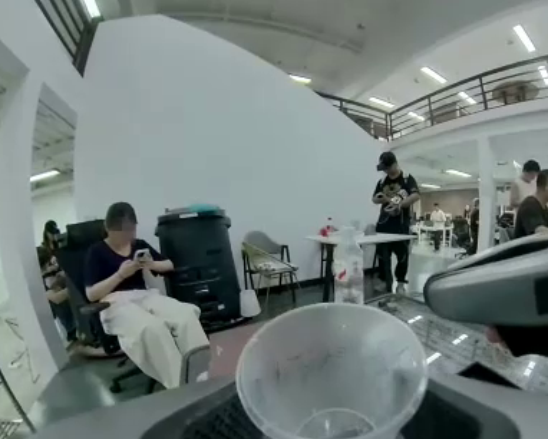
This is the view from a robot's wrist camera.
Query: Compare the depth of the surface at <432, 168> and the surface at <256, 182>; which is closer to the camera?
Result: surface at <256, 182>
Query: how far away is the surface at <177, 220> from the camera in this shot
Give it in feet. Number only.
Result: 5.3
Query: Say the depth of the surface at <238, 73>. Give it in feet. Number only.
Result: 8.3
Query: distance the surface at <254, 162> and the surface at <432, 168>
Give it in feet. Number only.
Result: 17.8
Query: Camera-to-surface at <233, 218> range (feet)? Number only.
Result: 8.1
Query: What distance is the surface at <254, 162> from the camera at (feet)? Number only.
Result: 8.5
